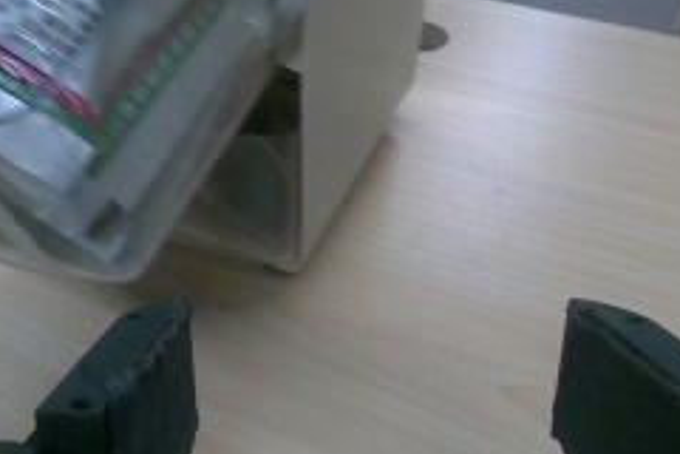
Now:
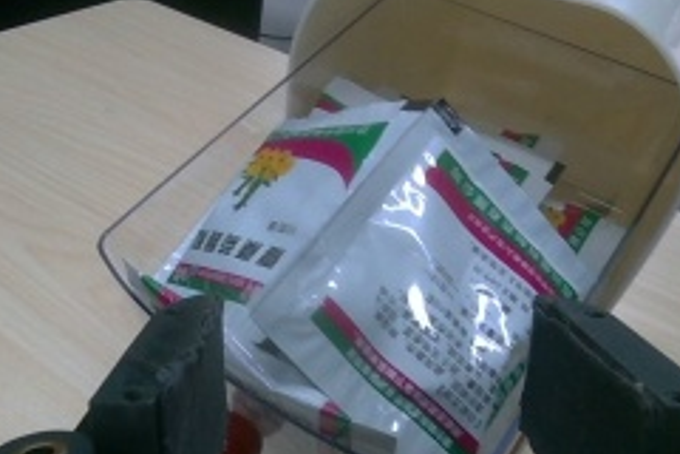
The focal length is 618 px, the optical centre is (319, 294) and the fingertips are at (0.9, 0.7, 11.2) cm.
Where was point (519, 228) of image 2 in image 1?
out of view
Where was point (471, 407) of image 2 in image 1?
[59, 51]
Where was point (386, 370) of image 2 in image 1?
out of view
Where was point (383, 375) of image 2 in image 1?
out of view
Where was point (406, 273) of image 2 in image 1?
out of view
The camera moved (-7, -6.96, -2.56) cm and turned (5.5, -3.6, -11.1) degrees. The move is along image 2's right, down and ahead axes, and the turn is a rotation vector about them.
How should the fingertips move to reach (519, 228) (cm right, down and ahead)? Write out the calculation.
In image 1: out of view, so can't triangulate
Depth ≈ 17.0 cm
Right of the camera = (x - centre x) · depth / focal length = (519 - 319) · 17.0 / 618 = 5.5 cm
Down from the camera = (y - centre y) · depth / focal length = (228 - 294) · 17.0 / 618 = -1.8 cm
From the fingertips = (right, down, depth) - fingertips = (5.5, -1.8, 17.0) - (0.9, 0.7, 11.2) = (4.6, -2.5, 5.8) cm
Between the fingers? no
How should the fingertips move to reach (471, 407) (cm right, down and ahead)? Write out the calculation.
In image 1: (59, 51)
Lens distortion: small
Corrected for the turn = (59, 51) rotated by (-5.5, 3.6, 11.1) degrees = (154, 82)
Shift in y = 82 - 407 = -325 px
Pixels from centre = 82 - 294 = -212 px
Depth = (focal length · move down - pixels from centre · move ahead) / shift = (618 · (-6.96) - (-212) · (-2.56)) / (-325) = (-4301.28 - 542.72) / (-325) = -4844 / (-325) = 14.9 cm
Right of the camera = (x - centre x) · depth / focal length = (471 - 319) · 14.9 / 618 = 3.7 cm
Down from the camera = (y - centre y) · depth / focal length = (407 - 294) · 14.9 / 618 = 2.7 cm
From the fingertips = (right, down, depth) - fingertips = (3.7, 2.7, 14.9) - (0.9, 0.7, 11.2) = (2.8, 2.0, 3.7) cm
Between the fingers? no
